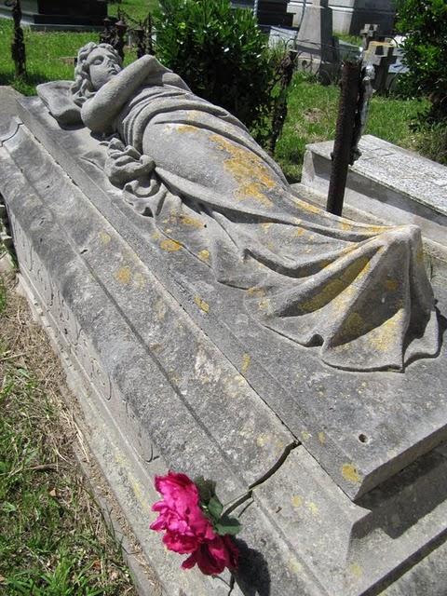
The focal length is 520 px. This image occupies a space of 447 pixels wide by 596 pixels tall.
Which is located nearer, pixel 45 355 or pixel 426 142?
pixel 45 355

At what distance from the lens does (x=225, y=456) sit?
1.64 meters

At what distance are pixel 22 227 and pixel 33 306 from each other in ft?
1.96

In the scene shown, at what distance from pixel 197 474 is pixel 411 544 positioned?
2.13 feet

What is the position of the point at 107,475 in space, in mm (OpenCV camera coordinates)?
(-495, 757, 2211)

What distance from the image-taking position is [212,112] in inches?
104

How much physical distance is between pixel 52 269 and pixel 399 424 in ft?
5.90

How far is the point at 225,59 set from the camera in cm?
475

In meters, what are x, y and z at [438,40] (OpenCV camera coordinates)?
(2.29, -2.74, 5.52)

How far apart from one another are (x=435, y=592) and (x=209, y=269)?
130 centimetres

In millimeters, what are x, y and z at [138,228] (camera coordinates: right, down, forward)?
(-375, -305, 2281)

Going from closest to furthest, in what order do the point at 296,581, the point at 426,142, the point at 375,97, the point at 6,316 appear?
the point at 296,581 → the point at 6,316 → the point at 426,142 → the point at 375,97

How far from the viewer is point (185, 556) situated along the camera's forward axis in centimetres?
174

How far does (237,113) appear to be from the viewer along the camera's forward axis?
5.11 metres

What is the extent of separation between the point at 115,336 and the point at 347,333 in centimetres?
95

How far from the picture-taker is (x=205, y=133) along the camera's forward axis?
2439 mm

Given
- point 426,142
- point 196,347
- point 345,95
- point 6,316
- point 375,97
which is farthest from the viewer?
point 375,97

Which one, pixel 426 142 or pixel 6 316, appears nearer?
pixel 6 316

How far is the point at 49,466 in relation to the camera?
2.40 m

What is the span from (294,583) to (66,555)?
1.09 metres

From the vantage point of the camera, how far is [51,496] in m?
2.28

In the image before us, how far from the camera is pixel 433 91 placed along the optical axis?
580 cm
